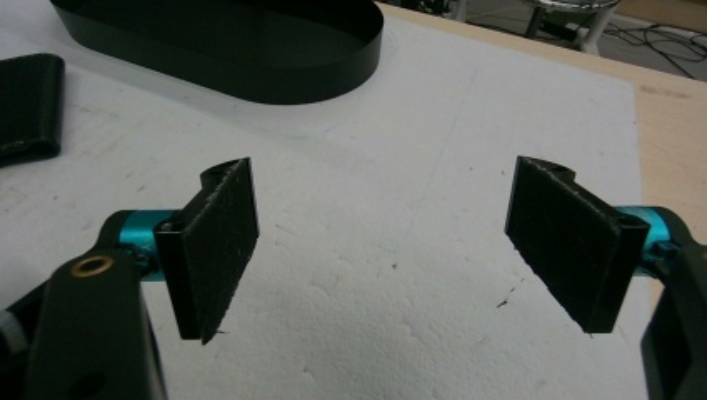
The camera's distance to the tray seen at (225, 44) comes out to 31 cm.
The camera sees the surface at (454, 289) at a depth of 17 cm.
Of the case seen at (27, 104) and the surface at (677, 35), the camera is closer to the case seen at (27, 104).
